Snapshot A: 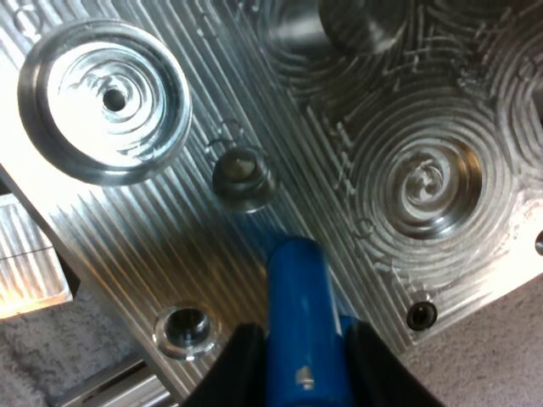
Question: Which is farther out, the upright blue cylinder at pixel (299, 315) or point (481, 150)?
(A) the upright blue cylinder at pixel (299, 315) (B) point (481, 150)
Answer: B

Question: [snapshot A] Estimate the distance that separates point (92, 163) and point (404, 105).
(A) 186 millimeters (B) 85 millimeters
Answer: B

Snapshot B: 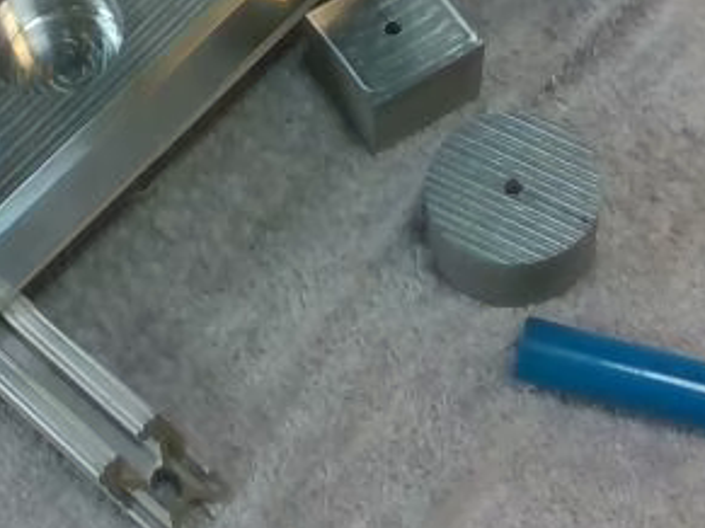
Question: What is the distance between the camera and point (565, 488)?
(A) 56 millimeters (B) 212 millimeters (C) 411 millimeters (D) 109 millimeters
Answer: C

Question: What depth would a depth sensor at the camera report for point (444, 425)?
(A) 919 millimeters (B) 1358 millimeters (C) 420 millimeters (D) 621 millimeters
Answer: C

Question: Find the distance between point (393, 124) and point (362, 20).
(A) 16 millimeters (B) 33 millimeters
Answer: B

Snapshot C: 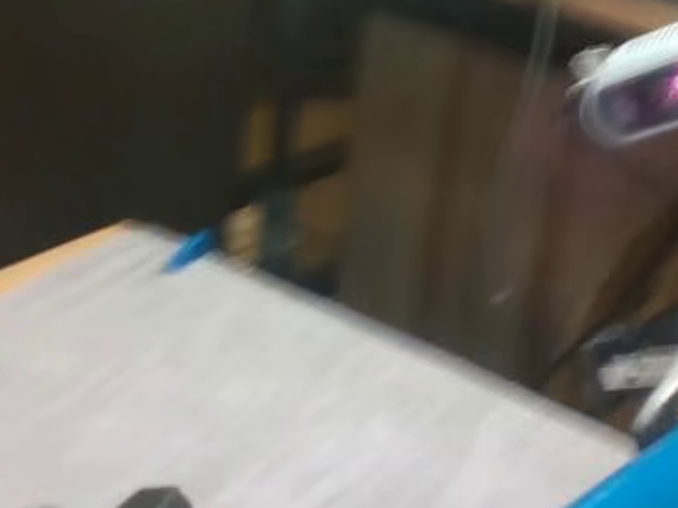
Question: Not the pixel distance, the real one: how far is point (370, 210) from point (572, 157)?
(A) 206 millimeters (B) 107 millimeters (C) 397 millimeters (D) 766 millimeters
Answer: C

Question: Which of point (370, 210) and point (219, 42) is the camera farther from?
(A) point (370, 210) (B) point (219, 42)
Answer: A

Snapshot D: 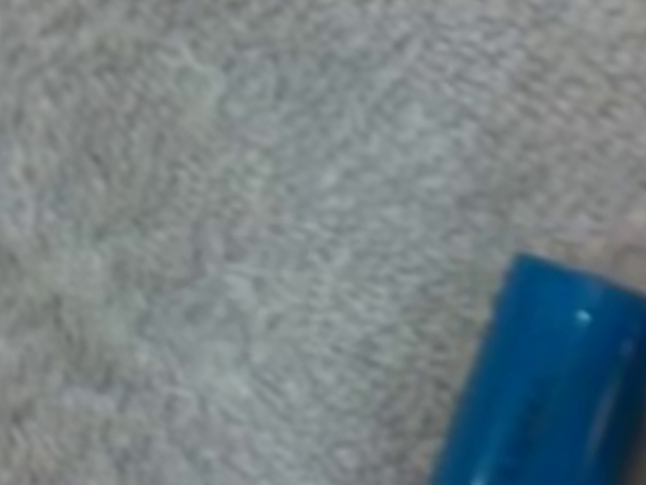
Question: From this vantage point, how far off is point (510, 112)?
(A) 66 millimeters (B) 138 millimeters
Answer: B

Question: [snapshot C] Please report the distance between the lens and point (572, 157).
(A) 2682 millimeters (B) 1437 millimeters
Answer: B

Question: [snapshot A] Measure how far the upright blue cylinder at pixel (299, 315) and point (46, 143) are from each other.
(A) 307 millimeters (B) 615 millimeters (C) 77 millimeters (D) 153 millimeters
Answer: C

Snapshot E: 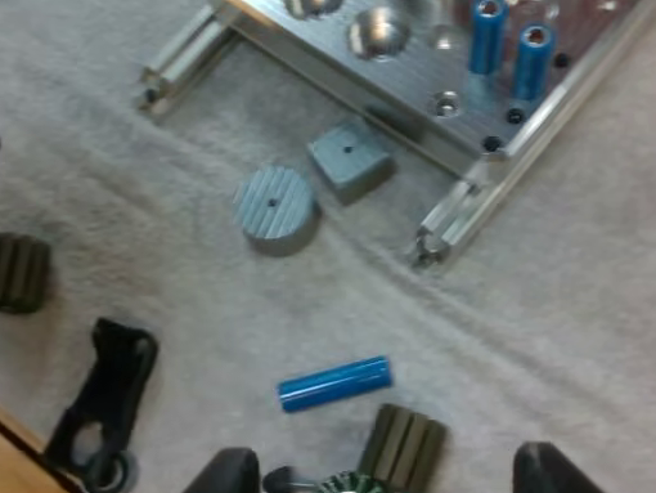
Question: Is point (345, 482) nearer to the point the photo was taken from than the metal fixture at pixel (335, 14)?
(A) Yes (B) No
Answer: A

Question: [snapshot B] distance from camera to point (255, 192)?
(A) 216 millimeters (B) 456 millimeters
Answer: B

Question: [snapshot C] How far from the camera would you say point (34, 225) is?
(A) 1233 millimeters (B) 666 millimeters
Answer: A

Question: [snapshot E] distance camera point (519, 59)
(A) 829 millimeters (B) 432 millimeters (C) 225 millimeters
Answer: B

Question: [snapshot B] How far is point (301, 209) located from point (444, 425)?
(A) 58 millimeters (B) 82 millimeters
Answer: B

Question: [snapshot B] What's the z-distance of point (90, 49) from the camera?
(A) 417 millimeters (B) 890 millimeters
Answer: A

